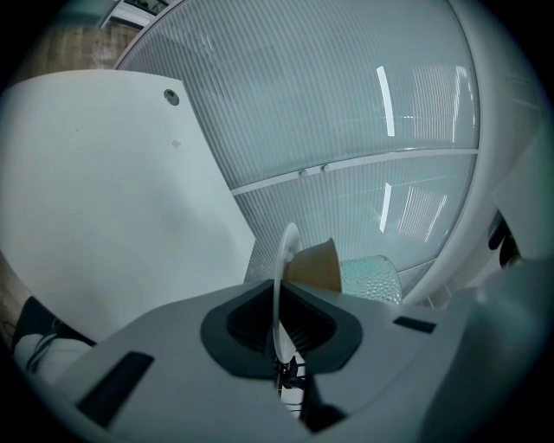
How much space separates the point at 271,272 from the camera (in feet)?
3.369

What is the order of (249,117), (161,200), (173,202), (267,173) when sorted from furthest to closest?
1. (267,173)
2. (249,117)
3. (173,202)
4. (161,200)

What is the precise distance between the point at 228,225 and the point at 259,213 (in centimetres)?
23.0

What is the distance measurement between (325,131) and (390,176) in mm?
395

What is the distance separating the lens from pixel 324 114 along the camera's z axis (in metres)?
0.397

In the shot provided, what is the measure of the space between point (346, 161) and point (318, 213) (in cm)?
29.0

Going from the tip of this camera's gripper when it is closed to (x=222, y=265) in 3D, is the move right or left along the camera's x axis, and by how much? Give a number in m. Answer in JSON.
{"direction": "left", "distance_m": 0.194}

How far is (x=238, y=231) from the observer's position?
0.550m

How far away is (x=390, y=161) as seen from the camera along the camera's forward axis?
18.05 inches

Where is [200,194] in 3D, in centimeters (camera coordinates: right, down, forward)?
(-23.7, -8.1, 36.5)

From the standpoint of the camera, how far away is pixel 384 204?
0.598m

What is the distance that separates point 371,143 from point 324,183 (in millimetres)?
277

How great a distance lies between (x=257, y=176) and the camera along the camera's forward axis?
0.578 m

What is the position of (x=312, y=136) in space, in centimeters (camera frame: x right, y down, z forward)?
(13.7, -33.3, 45.6)

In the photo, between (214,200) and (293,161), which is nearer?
(214,200)

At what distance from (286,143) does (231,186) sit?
0.324 metres

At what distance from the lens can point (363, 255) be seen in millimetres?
842

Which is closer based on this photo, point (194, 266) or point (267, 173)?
point (194, 266)

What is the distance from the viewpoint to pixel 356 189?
0.569 metres

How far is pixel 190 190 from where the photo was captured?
13.00 inches

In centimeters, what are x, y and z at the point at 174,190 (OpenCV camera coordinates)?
(-25.9, -7.5, 27.6)

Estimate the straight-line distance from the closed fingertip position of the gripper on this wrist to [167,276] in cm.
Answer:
27.9

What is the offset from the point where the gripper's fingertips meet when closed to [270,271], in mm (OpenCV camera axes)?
(-62, 358, 901)

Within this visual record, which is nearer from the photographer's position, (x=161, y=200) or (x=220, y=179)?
(x=161, y=200)

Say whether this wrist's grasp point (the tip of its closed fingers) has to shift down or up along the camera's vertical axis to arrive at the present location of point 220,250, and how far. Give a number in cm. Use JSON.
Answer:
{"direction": "down", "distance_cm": 4.9}

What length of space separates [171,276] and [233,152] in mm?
510

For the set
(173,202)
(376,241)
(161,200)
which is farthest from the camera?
(376,241)
